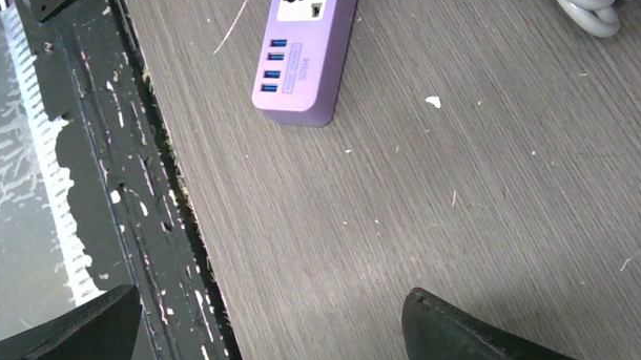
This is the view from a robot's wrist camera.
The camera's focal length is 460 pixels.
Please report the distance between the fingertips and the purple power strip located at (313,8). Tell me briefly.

The purple power strip located at (313,8) lies roughly 226 mm from the fingertips.

